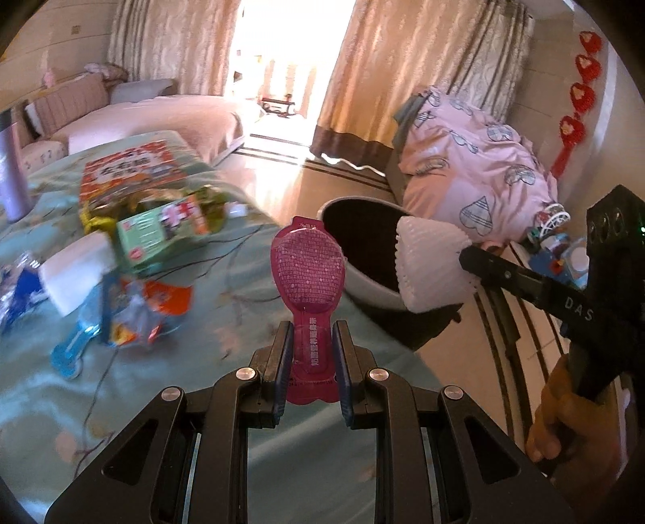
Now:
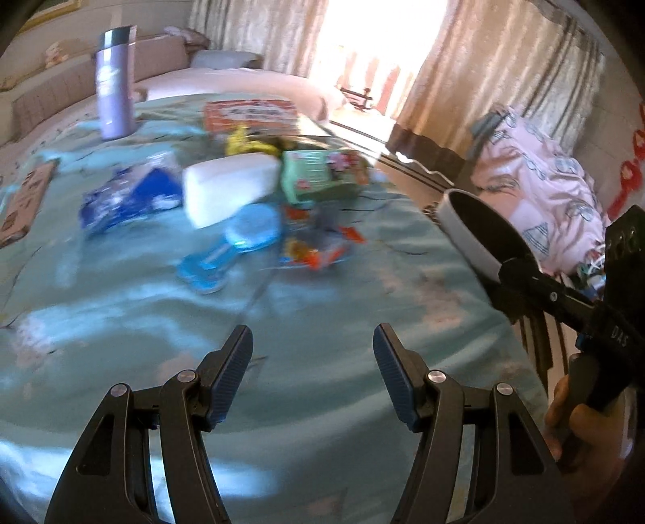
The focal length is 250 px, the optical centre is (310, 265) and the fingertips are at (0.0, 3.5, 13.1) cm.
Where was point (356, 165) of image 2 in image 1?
[193, 213]
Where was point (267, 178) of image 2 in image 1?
[105, 256]
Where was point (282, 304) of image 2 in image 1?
[123, 383]
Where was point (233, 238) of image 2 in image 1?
[84, 325]
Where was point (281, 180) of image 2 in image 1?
[119, 253]
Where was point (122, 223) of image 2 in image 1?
[18, 317]
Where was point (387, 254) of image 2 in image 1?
[231, 309]
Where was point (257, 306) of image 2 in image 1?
[103, 388]
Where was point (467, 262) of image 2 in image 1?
[343, 292]
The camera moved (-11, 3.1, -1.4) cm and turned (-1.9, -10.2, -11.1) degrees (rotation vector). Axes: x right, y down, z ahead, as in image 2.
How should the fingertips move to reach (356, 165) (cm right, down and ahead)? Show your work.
In image 1: (193, 213)
Lens distortion: too large to triangulate
Depth ~ 25.1 cm
Right of the camera ~ 4.9 cm
Down from the camera ~ -10.8 cm
Offset = (right, down, depth) - fingertips = (4.9, -10.8, 25.1) - (0.0, 3.5, 13.1) = (4.9, -14.3, 12.0) cm
Between the fingers? no
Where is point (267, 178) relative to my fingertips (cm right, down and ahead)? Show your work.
In image 1: (105, 256)
Lens distortion: too large to triangulate
Depth ~ 20.9 cm
Right of the camera ~ -3.9 cm
Down from the camera ~ -7.7 cm
Offset = (right, down, depth) - fingertips = (-3.9, -7.7, 20.9) - (0.0, 3.5, 13.1) = (-3.9, -11.2, 7.8) cm
Between the fingers? no
